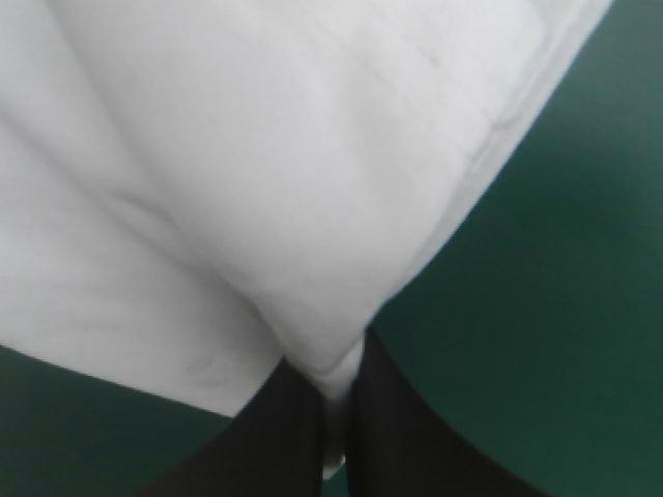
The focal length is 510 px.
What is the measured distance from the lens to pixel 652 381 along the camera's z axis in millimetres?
117

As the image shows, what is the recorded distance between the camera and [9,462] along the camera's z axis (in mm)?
161

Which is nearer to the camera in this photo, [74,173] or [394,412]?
[394,412]

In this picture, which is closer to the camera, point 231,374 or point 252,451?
point 252,451

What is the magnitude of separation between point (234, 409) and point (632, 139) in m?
0.106

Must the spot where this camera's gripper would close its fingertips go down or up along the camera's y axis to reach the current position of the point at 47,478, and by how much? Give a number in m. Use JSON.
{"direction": "down", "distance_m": 0.048}

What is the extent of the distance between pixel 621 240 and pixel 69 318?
0.387ft

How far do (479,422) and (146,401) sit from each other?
8.8 centimetres

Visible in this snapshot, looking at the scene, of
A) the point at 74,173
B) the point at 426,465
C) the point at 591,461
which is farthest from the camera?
the point at 591,461

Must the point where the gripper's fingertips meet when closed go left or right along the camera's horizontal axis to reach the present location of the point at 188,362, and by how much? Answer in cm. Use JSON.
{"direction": "left", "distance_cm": 3.5}

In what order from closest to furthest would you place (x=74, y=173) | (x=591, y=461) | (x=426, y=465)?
(x=426, y=465)
(x=74, y=173)
(x=591, y=461)

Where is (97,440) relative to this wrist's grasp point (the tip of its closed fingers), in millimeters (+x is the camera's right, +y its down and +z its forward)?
(-69, 31, 28)

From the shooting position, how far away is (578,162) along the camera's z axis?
9.1 cm

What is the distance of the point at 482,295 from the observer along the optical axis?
11.0cm

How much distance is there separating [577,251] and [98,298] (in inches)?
4.02

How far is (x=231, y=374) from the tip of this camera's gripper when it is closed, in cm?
2.6

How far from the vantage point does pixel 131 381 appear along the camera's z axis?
12.5 centimetres

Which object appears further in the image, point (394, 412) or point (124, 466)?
point (124, 466)

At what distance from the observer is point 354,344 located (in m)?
0.104

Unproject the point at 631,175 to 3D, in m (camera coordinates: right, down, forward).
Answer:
(0.053, -0.009, 0.091)

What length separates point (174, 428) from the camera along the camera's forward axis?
144mm

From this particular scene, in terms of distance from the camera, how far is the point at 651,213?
95 mm

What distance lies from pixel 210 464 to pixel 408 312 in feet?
0.196

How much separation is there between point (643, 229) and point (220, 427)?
11.3 centimetres

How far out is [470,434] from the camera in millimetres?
133

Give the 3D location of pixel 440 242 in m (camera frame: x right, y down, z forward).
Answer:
(0.022, 0.004, 0.104)

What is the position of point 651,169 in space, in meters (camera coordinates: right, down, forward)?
(0.056, -0.010, 0.090)
